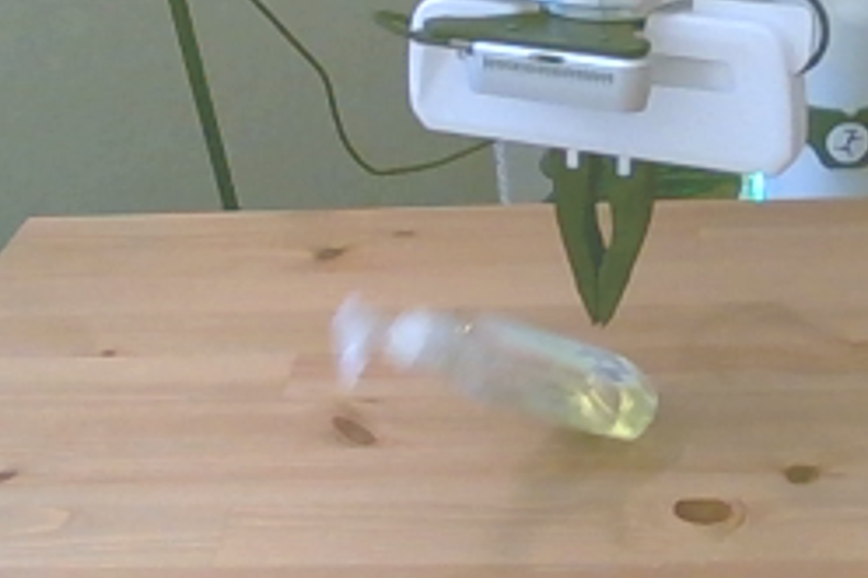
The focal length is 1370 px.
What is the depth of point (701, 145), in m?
0.653
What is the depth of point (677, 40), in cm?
63.4
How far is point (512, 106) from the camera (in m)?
0.679
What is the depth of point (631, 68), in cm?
65.1
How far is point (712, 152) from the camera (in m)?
0.653
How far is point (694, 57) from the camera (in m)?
0.638
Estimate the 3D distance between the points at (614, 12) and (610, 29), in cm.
0.8
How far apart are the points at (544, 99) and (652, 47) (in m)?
0.063
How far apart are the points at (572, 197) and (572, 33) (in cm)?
9.4
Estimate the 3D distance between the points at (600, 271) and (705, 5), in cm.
15.3
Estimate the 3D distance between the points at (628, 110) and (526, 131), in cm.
5.7
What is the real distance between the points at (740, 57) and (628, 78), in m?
0.057
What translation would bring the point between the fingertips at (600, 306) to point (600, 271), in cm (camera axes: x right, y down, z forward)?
0.1, -1.8, -2.3
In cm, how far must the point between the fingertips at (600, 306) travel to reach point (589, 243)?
4.3
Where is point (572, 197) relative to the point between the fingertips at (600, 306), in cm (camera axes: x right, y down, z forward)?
-1.3, -5.5, -3.6
